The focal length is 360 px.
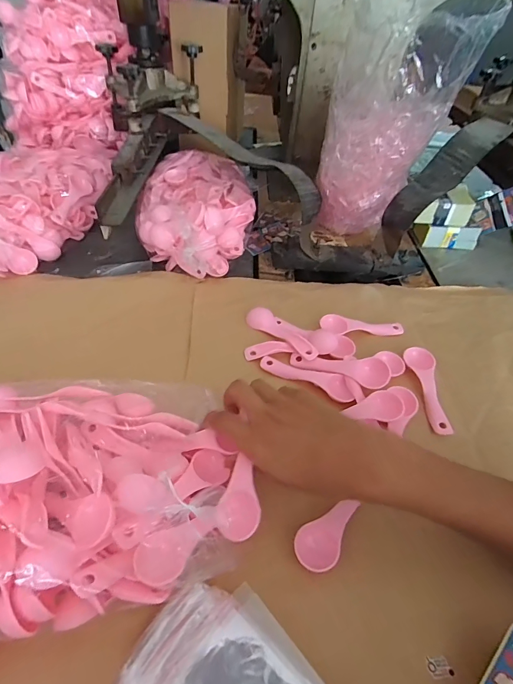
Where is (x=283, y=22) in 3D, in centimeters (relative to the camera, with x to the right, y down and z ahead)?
(5.0, -57.9, 64.9)

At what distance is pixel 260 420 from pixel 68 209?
0.45 m

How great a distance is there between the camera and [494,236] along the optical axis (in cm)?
66.2

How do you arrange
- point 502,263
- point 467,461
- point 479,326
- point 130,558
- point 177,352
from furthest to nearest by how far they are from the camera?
point 502,263 > point 479,326 > point 177,352 > point 467,461 > point 130,558

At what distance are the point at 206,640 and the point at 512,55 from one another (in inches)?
39.03

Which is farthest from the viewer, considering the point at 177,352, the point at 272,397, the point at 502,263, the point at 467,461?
the point at 502,263

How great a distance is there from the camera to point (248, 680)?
23.6cm

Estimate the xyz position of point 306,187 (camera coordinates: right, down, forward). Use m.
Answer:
(0.075, -0.232, 0.538)

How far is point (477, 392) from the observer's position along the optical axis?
1.369ft

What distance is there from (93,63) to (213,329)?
597 millimetres

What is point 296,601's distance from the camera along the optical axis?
0.29 metres

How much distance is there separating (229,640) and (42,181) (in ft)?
1.98

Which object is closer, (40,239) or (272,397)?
(272,397)

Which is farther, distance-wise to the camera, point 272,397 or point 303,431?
point 272,397

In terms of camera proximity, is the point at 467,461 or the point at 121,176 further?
the point at 121,176

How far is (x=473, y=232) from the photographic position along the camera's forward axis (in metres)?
0.62

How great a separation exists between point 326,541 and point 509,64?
893mm

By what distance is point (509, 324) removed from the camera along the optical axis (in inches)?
19.61

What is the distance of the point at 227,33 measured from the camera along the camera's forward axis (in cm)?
62.4

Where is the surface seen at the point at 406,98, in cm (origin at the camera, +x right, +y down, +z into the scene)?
(16.8, -27.2, 39.9)

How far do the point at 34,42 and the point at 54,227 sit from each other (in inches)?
16.92

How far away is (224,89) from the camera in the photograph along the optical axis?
2.229 ft

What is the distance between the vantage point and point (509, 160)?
0.69 meters
